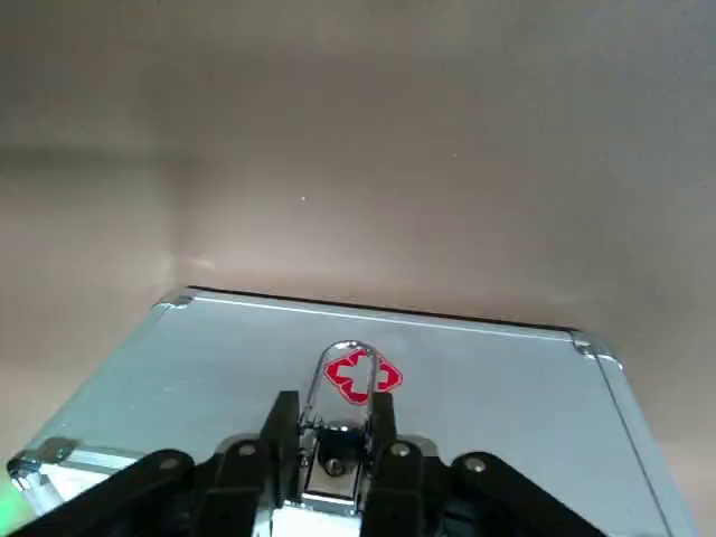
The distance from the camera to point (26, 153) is 23 centimetres.
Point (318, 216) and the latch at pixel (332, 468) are 12 centimetres apart.
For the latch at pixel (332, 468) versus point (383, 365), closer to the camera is the latch at pixel (332, 468).
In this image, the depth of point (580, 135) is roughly 18 centimetres.
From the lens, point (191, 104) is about 20 centimetres away.
